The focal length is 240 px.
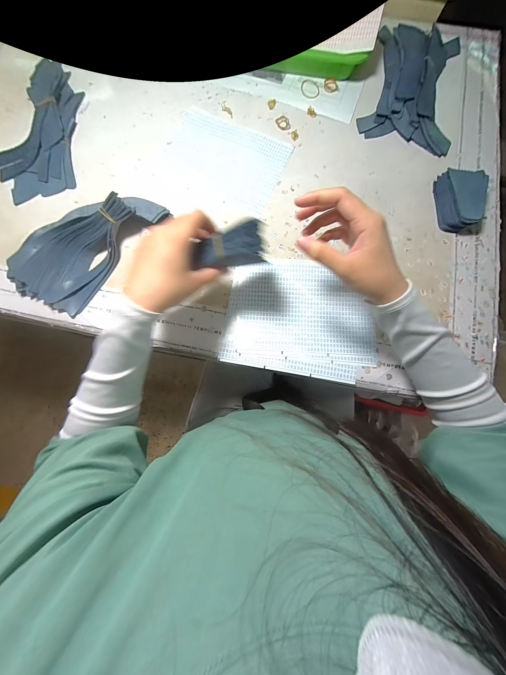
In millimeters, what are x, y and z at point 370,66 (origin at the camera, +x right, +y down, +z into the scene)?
(222, -512, 450)

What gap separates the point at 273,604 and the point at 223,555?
0.034 metres

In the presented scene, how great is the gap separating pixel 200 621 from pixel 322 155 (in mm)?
571

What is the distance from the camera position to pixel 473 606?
127 millimetres

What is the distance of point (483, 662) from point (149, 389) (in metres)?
1.260

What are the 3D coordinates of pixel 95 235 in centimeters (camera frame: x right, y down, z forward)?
(-23.6, -15.2, 35.6)

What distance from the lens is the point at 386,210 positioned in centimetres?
40.4

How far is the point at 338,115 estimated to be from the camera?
435 millimetres

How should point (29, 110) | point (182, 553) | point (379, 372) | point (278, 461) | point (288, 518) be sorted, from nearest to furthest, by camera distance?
1. point (182, 553)
2. point (288, 518)
3. point (278, 461)
4. point (379, 372)
5. point (29, 110)

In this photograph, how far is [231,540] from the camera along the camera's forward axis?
0.145 meters

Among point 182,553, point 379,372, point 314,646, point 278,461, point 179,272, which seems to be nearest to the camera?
point 314,646

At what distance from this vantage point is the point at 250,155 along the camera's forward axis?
0.416m

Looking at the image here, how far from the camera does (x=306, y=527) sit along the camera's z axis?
0.155 m

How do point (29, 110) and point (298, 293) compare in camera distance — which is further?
point (29, 110)

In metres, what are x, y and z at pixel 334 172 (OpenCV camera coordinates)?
(0.143, -0.288, 0.416)

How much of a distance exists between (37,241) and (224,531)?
17.93 inches

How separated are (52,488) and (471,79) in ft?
2.798

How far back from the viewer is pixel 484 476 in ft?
0.730

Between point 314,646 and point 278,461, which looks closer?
point 314,646

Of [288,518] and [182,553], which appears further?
[288,518]

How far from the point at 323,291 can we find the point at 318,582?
0.324m

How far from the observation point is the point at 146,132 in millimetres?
425

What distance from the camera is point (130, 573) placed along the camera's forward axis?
12.7 cm
